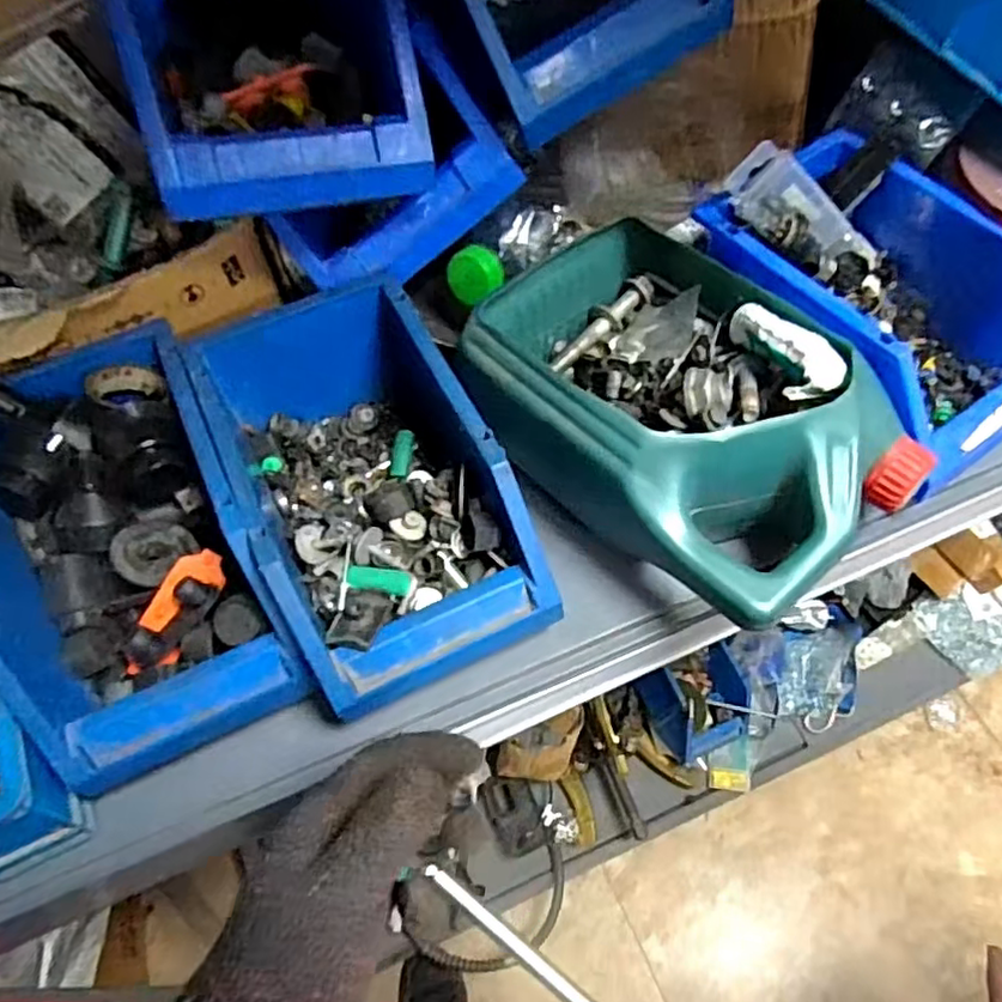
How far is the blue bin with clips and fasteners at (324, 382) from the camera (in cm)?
48.5
